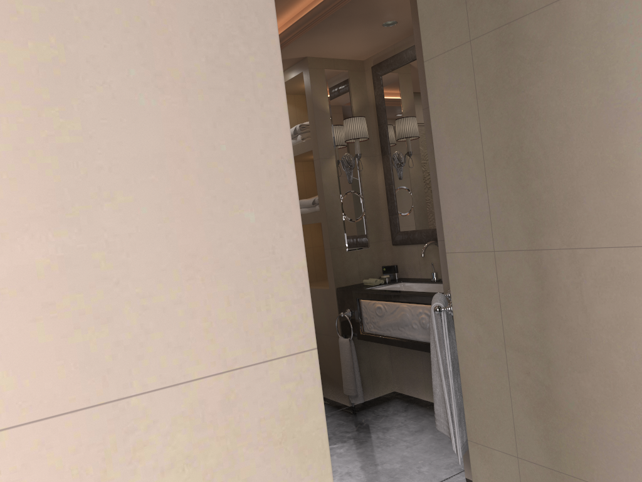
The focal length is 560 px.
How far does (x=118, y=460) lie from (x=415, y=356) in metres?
3.58

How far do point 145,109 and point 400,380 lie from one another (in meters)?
3.83

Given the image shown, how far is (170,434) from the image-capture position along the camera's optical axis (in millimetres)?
545

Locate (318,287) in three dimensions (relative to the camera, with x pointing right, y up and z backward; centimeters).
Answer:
(-2, -35, -427)

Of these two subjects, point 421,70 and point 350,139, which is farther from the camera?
point 350,139

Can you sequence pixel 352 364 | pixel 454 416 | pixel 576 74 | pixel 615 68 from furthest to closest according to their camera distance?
pixel 352 364, pixel 454 416, pixel 576 74, pixel 615 68

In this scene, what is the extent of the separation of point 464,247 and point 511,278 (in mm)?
194

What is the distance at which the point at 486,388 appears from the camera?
177 cm

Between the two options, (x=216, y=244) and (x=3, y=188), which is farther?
(x=216, y=244)

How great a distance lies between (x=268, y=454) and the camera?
60 centimetres

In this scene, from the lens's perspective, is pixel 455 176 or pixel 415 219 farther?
pixel 415 219

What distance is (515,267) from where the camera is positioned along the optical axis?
63.7 inches

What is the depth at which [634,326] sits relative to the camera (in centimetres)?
134

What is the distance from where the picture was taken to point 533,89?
150 cm

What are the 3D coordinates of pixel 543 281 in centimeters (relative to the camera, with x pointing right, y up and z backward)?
(62, -11, -154)

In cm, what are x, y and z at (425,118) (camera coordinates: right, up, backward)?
(50, 58, -266)

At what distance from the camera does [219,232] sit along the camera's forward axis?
0.58 metres

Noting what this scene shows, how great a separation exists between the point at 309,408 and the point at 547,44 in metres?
1.24

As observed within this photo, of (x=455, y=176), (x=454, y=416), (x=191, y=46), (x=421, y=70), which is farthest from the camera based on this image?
(x=421, y=70)

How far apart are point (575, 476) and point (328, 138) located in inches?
113

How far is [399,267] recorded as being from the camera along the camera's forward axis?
13.5 ft

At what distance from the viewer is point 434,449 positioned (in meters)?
3.08

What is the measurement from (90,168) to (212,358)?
22 cm
